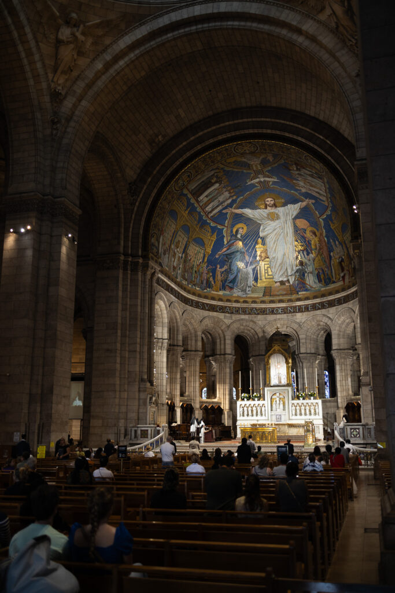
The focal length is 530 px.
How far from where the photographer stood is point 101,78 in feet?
66.2

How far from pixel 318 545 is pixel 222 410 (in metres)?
29.2

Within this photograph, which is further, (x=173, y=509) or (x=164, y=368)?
(x=164, y=368)

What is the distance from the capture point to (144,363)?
82.5 feet

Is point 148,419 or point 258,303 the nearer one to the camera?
point 148,419

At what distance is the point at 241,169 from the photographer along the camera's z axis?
96.3ft

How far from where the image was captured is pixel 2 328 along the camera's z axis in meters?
17.4

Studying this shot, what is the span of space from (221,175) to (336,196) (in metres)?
6.42

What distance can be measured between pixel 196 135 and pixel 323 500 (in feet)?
73.0

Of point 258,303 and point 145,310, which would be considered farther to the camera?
point 258,303

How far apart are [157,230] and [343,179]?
9.73 meters

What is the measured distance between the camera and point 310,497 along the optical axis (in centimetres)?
689

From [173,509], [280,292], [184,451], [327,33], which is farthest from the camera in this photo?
[280,292]

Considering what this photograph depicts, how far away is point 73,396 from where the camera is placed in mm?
30734

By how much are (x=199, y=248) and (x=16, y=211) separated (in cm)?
1601

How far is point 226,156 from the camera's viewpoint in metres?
28.2

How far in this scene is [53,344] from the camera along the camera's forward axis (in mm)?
17547

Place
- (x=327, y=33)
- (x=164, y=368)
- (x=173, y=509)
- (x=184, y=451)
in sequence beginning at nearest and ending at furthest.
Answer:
(x=173, y=509)
(x=327, y=33)
(x=184, y=451)
(x=164, y=368)

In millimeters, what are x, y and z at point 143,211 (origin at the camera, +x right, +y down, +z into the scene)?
(-2686, -4186, 25938)

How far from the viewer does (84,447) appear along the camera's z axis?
891 inches

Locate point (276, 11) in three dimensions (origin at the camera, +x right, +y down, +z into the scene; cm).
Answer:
(293, -1054, 1942)

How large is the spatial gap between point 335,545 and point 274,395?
78.2 ft

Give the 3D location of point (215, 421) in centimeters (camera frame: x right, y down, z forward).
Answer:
(116, 806, 3397)
